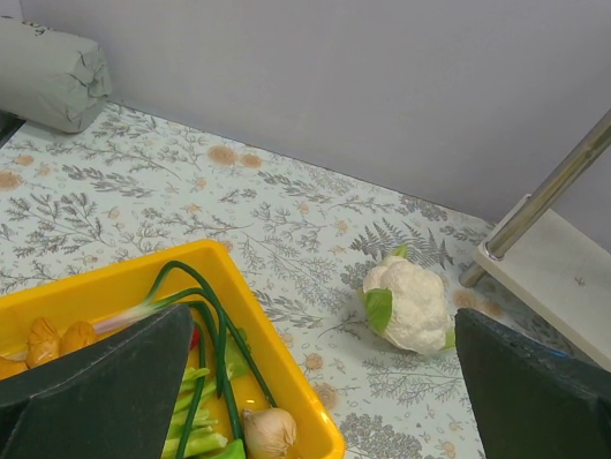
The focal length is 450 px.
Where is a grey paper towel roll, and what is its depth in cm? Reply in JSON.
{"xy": [44, 75], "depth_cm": 49.6}
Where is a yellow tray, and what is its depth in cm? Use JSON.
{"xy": [90, 296], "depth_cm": 39.6}
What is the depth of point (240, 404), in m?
0.421
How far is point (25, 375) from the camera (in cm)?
8.8
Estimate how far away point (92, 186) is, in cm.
52.8
